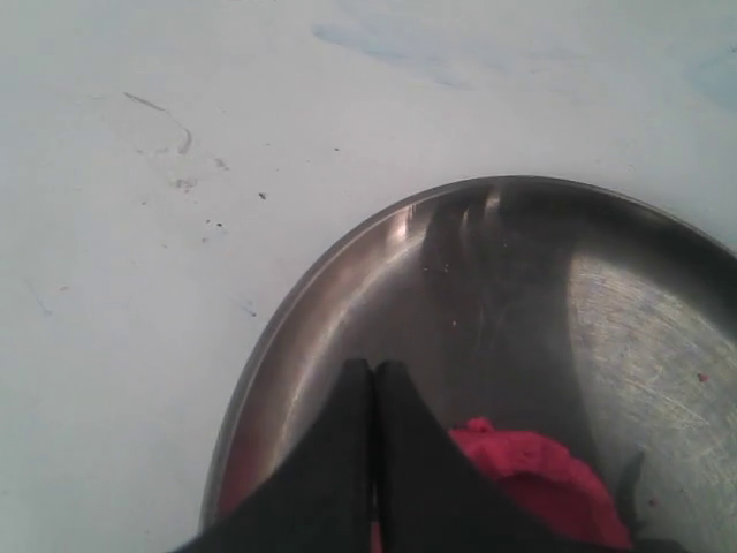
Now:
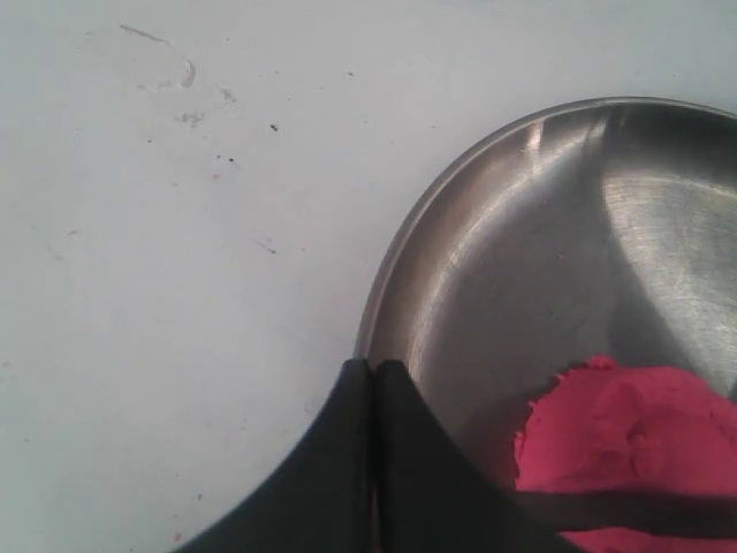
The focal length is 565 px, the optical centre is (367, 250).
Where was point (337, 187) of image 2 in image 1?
[318, 254]
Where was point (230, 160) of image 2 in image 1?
[219, 225]
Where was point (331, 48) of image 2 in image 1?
[319, 124]
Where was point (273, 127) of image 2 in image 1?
[261, 195]
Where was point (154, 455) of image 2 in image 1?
[126, 512]
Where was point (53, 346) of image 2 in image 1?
[36, 399]
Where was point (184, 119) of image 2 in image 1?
[178, 184]
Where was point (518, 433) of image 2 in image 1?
hidden
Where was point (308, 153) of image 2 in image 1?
[292, 221]
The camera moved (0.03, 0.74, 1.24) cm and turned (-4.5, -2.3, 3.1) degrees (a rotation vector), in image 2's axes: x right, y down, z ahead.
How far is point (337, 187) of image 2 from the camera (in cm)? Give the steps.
Same point in image 1: (318, 254)
Lens distortion: small
Corrected for the turn = (318, 254) rotated by (4.5, 2.3, -3.1) degrees = (340, 212)
Shift in y = 212 - 187 = 25 px
Pixels from centre = 212 - 250 = -38 px
Depth = (focal length * move down - pixels from centre * move ahead) / shift = (565 * 0.74 - (-38) * 1.24) / 25 = (418.1 - (-47.12)) / 25 = 465.22 / 25 = 18.6 cm
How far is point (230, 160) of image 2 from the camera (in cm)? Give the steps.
Same point in image 1: (219, 225)
Lens distortion: small
Corrected for the turn = (219, 225) rotated by (4.5, 2.3, -3.1) degrees = (240, 188)
Shift in y = 188 - 160 = 28 px
Pixels from centre = 188 - 250 = -62 px
Depth = (focal length * move down - pixels from centre * move ahead) / shift = (565 * 0.74 - (-62) * 1.24) / 28 = (418.1 - (-76.88)) / 28 = 494.98 / 28 = 17.7 cm
